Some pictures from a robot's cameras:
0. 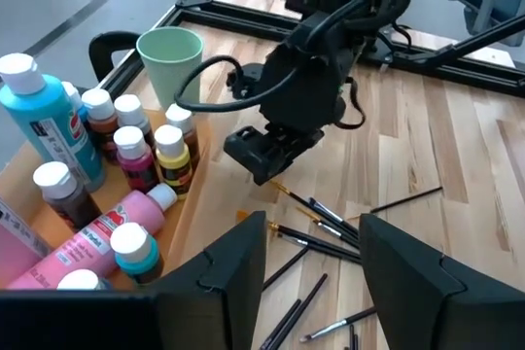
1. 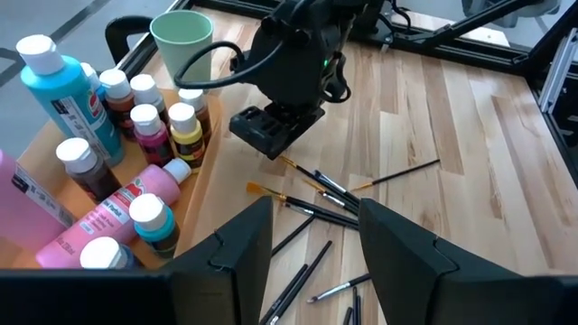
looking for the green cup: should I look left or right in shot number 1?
Left.
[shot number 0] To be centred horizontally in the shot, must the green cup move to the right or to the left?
Right.
